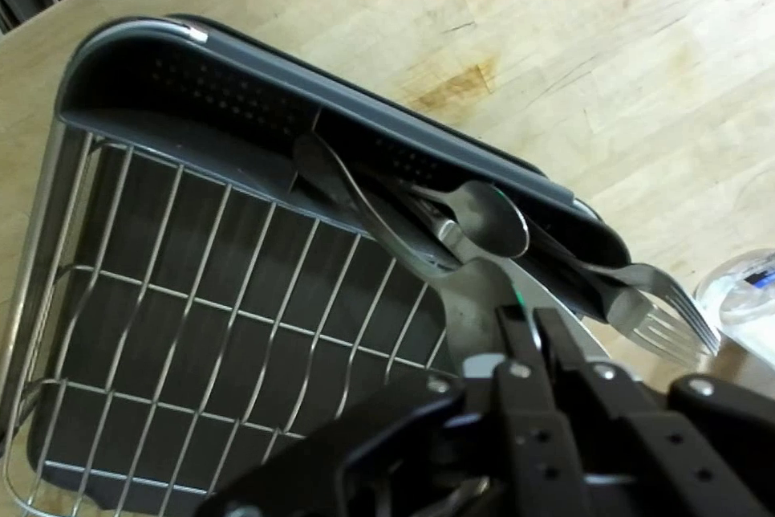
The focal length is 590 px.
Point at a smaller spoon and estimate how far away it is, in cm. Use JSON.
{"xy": [491, 218], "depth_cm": 28.8}
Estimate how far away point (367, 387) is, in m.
0.459
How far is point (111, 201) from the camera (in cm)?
37.4
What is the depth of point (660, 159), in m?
0.482
